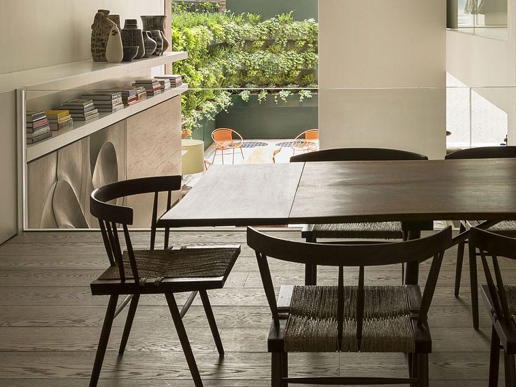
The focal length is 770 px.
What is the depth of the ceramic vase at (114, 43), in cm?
616.4
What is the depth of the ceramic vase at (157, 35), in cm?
733.2
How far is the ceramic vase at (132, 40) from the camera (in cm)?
652.3
